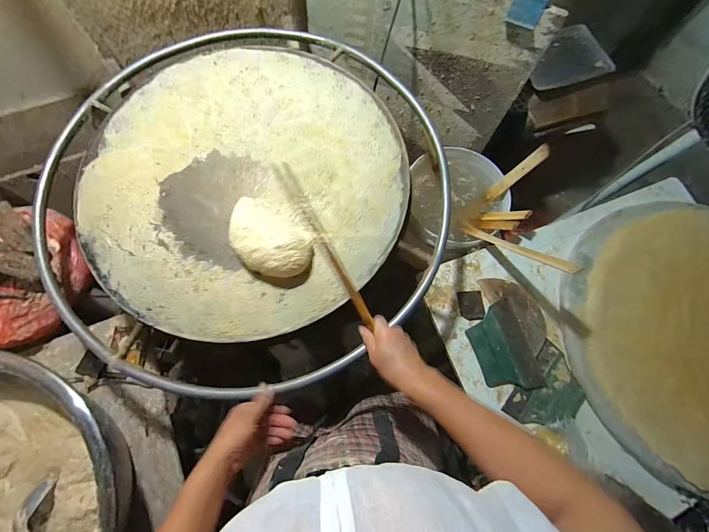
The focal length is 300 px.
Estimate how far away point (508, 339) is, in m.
0.674
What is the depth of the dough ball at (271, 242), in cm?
53.4
